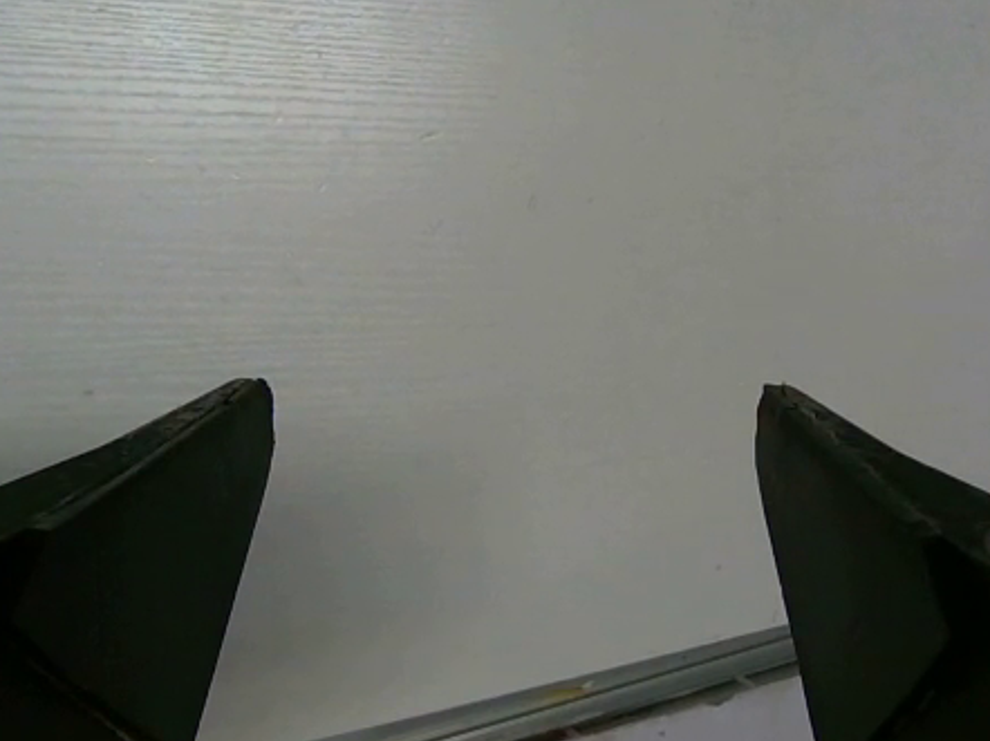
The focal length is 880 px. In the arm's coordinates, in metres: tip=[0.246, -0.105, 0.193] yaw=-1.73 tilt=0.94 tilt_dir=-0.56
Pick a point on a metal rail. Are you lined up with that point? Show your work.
Metal rail: pixel (516, 724)
Going straight down, the gripper lands at: (285, 329)
Offset right in the picture ≈ 0.094 m
Offset up in the picture ≈ -0.170 m
Picture right, in the arm's axes = (cos(yaw), sin(yaw)) = (cos(-1.73), sin(-1.73)) = (-0.159, -0.987)
Picture up, in the arm's axes = (-sin(yaw), cos(yaw)) = (0.987, -0.159)
Move = offset right × picture right + offset up × picture up = 0.094 × (-0.159, -0.987) + (-0.170) × (0.987, -0.159) = (-0.183, -0.066) m
Target = tip + move = (0.246, -0.105) + (-0.183, -0.066) = (0.063, -0.171) m
Distance to move = √((-0.183)² + (-0.066)²) = 0.195 m
Lined up (within 0.02 m)? 0.195 ≥ 0.02, so no
